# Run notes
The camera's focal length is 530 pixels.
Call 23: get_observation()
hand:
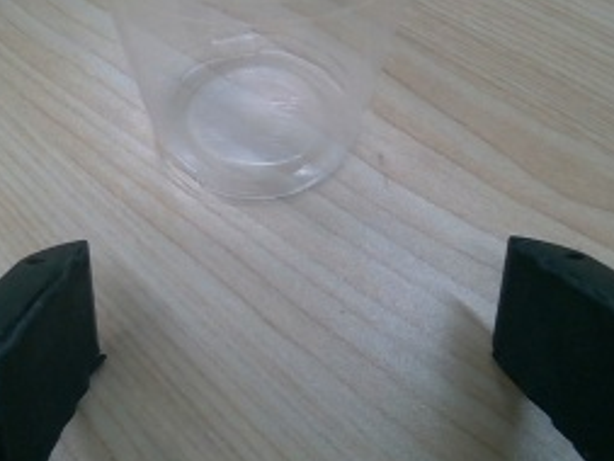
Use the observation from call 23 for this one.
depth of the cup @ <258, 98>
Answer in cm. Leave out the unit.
11
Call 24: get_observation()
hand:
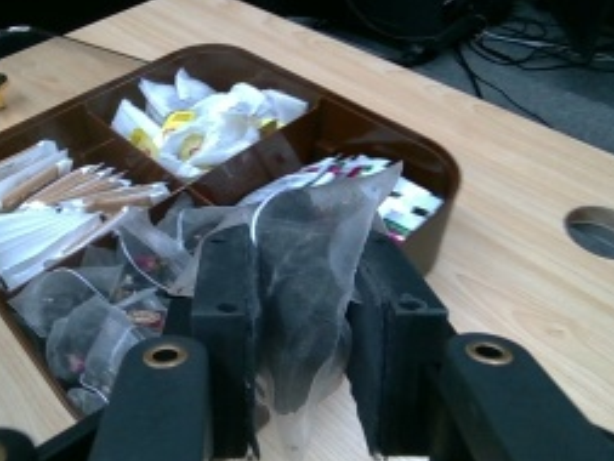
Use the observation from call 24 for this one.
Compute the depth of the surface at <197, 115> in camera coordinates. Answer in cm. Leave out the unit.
37
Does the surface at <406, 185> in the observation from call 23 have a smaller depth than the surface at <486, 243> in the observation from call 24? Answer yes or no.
Yes.
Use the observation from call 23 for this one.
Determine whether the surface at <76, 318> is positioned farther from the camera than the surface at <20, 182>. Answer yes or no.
No.
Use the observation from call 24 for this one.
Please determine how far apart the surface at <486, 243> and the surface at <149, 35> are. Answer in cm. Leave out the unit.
42
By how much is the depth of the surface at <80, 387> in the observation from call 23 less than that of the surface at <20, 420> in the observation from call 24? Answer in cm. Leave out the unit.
19
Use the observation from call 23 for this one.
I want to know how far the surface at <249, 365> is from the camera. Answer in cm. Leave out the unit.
10
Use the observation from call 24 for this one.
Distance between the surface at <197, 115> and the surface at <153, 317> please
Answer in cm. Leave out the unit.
17
